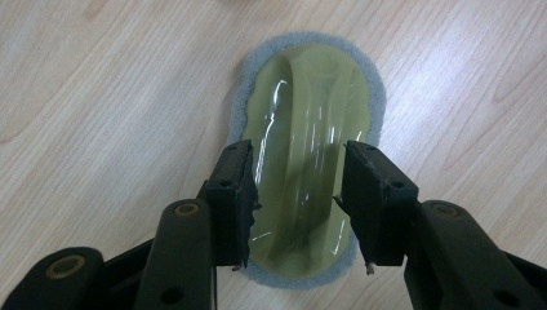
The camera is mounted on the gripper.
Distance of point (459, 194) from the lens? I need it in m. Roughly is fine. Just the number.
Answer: 0.17
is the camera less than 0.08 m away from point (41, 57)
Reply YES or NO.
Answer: NO.
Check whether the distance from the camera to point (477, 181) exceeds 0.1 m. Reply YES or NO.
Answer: YES.
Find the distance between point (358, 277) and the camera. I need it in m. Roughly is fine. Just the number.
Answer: 0.17
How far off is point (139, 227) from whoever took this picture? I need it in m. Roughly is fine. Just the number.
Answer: 0.17
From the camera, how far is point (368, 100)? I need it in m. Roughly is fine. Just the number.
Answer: 0.14
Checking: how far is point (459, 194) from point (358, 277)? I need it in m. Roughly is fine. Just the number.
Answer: 0.08
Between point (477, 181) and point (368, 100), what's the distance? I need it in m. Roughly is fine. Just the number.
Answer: 0.09
